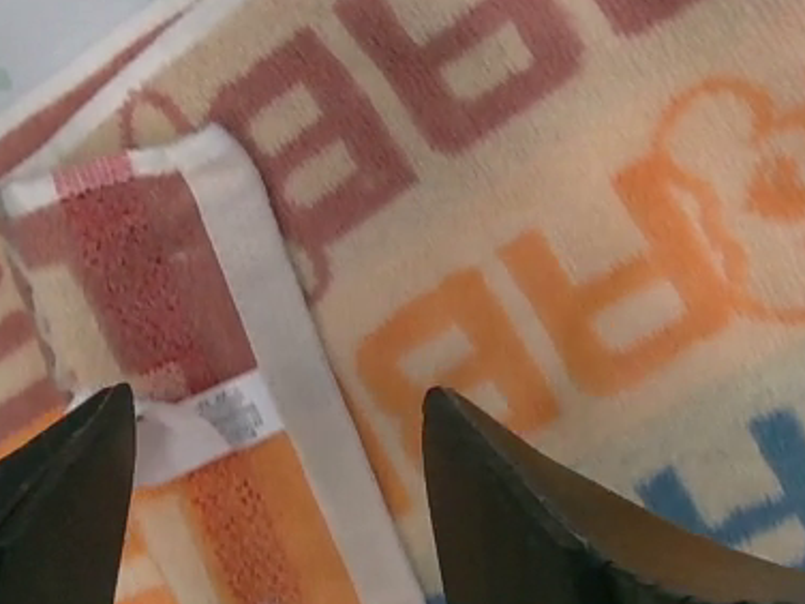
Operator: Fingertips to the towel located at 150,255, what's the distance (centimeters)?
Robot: 5.4 cm.
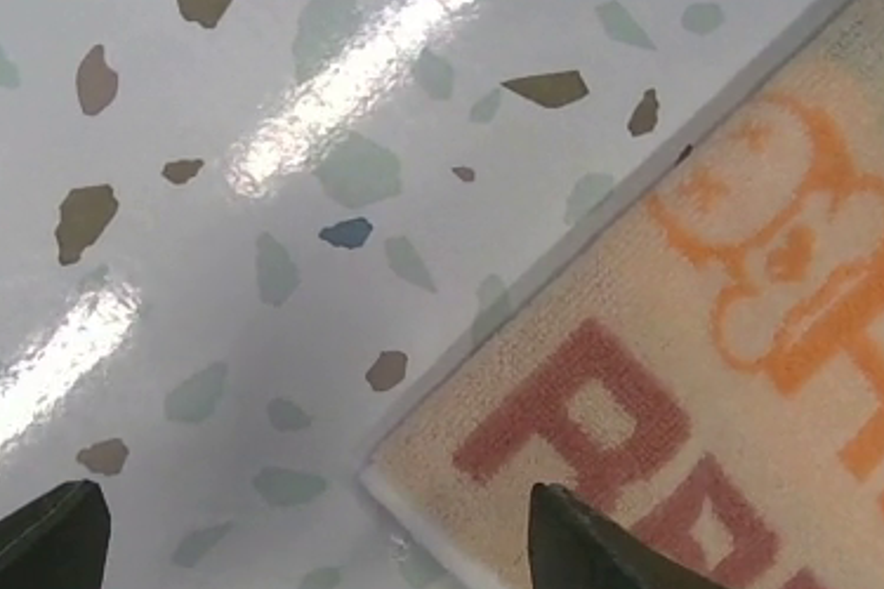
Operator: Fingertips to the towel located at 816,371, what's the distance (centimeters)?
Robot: 13.0 cm.
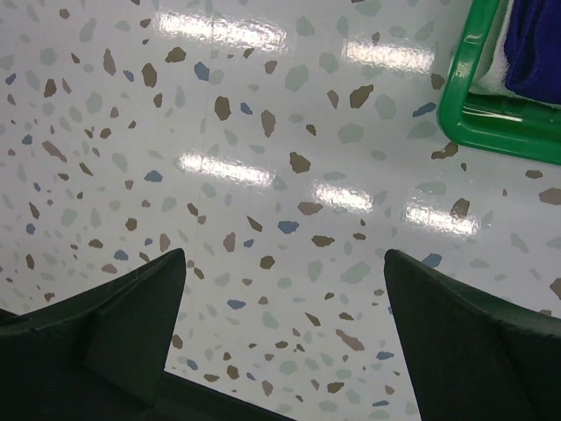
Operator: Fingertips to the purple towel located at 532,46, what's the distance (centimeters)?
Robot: 16.8 cm.
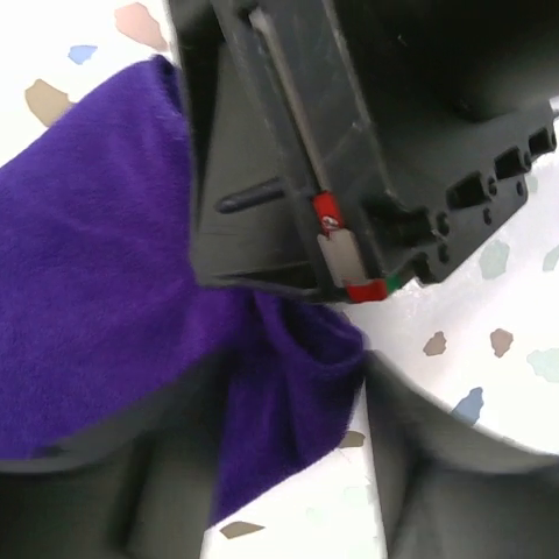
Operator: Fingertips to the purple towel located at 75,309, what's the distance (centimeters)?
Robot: 7.5 cm.
